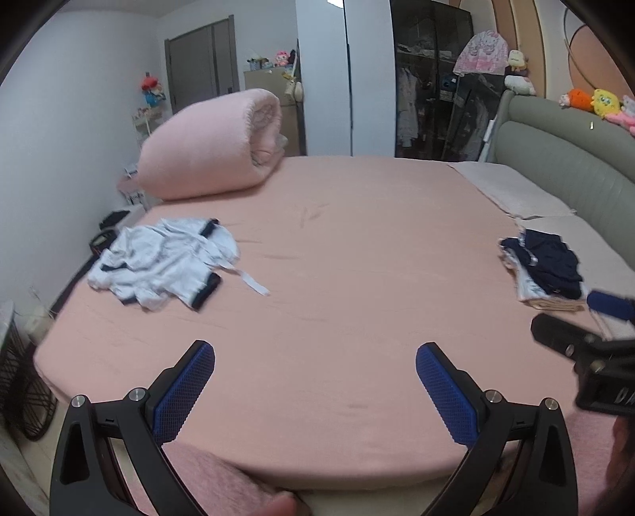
Query: Which is at less depth: the surface at (349, 433) or the surface at (243, 308)?
[A] the surface at (243, 308) [B] the surface at (349, 433)
Result: B
Query: What distance is the surface at (180, 148) from the camera at?
[A] 22.9 centimeters [B] 12.7 centimeters [C] 74.0 centimeters [D] 41.1 centimeters
Result: C
Query: Please tell me whether the surface at (399, 86) or the surface at (351, 310) is farther from the camera.
[A] the surface at (399, 86) [B] the surface at (351, 310)
Result: A
Query: how about the surface at (438, 145), is it farther than 90 centimeters from the camera
[A] Yes [B] No
Result: A
Query: Let me know the depth of the surface at (448, 118).
[A] 162.3 centimeters [B] 415.3 centimeters [C] 259.6 centimeters [D] 101.5 centimeters
Result: A
Query: So how far is the surface at (351, 310) from the surface at (438, 145)?
[A] 210.4 centimeters [B] 342.7 centimeters [C] 908.7 centimeters [D] 558.0 centimeters
Result: A
